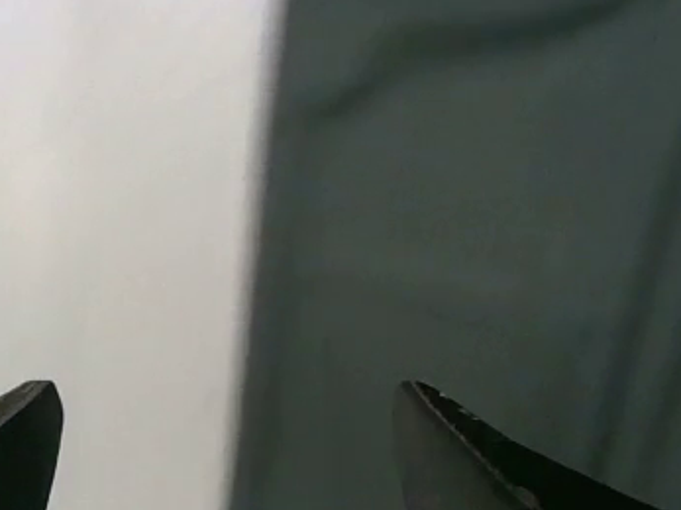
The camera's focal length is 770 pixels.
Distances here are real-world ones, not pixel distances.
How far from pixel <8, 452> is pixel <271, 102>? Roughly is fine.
18 cm.
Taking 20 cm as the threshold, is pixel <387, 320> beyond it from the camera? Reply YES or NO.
YES.
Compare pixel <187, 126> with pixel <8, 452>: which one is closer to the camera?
Pixel <8, 452>.
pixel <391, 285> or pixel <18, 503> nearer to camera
Pixel <18, 503>.
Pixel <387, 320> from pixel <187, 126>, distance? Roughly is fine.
10 cm.
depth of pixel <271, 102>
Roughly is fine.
27 cm.
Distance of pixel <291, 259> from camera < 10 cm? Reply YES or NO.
NO.
